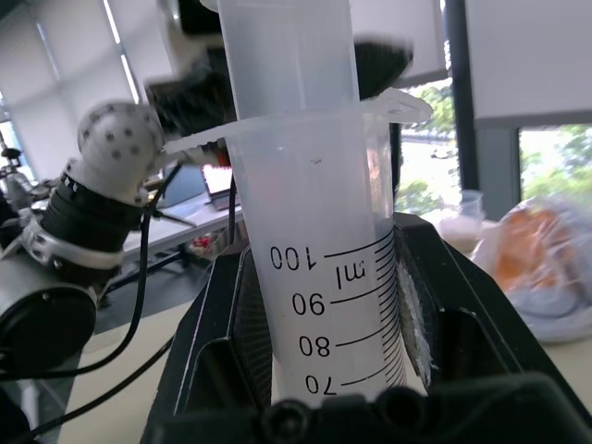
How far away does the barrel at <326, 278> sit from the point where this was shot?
7.3 centimeters.
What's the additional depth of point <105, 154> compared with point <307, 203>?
15.7 centimeters.
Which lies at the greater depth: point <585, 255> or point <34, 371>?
Point <585, 255>.
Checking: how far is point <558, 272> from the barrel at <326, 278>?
42.4 centimeters.
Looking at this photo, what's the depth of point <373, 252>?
7.5 centimeters.
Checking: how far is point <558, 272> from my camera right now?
38.8 centimeters.
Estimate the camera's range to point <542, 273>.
39.9 centimeters.
